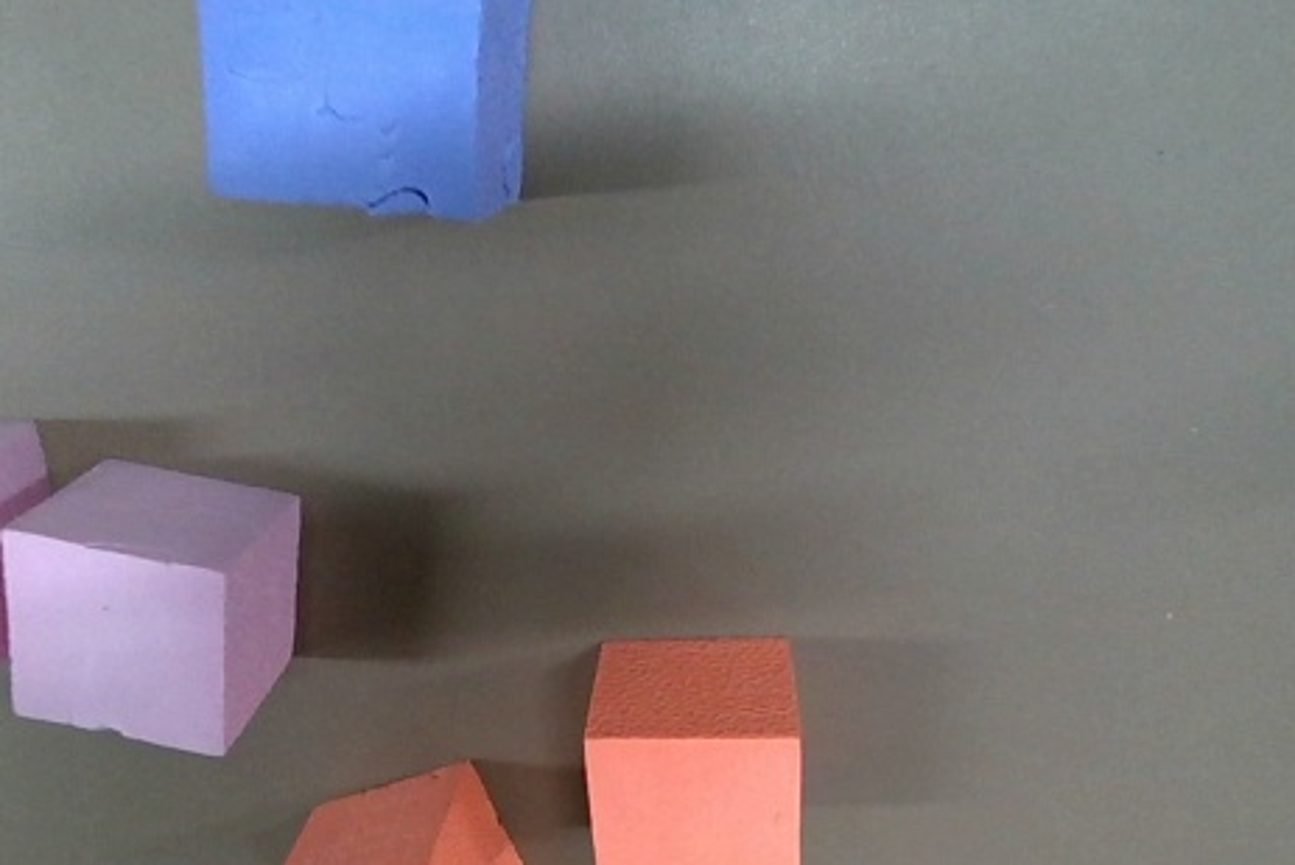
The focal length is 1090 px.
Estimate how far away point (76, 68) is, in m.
0.29
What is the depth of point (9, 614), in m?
0.29
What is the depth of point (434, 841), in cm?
33.4
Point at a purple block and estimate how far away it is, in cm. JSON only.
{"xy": [365, 62], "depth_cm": 23.1}
